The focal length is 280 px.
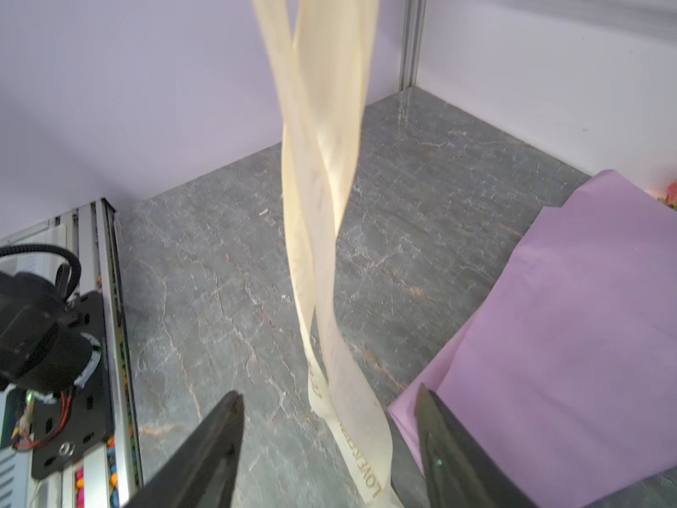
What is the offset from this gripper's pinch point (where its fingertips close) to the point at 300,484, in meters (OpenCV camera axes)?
(-0.031, 0.147, 0.168)

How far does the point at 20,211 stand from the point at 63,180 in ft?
0.290

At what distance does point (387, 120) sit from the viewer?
61.1 cm

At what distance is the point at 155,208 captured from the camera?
0.496 m

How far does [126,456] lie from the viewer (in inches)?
11.20

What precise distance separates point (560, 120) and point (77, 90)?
0.779 meters

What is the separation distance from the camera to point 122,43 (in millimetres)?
403

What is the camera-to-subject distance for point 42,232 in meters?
0.479

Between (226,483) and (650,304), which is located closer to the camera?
(226,483)

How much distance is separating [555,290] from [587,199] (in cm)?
17.3

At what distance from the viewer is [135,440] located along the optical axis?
0.294 metres

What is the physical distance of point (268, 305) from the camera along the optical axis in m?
0.370

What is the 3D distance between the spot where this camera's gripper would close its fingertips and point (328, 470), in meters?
0.222

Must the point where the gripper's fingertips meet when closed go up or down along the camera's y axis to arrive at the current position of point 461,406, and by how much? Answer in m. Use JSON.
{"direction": "down", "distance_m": 0.078}

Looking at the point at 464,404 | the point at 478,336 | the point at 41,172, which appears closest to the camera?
the point at 464,404

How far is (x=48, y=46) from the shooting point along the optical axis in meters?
0.367

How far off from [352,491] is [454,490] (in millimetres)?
241

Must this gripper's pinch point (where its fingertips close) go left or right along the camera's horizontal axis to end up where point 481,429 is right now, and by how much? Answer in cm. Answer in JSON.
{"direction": "right", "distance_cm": 12.6}

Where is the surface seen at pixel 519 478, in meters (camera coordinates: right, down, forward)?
(0.143, 0.167, 0.238)

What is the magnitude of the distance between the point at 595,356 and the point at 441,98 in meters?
0.562

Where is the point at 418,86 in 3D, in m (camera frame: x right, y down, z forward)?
(0.194, -0.387, 0.697)

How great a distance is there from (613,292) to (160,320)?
20.64 inches

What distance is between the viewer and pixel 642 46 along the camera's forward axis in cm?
38.4

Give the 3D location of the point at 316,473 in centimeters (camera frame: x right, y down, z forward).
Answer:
(-2.1, 18.8, 26.8)

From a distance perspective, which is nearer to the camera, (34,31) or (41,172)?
(34,31)

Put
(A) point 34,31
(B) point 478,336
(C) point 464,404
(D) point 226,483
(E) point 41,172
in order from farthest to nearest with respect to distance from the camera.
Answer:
(E) point 41,172 → (A) point 34,31 → (B) point 478,336 → (C) point 464,404 → (D) point 226,483
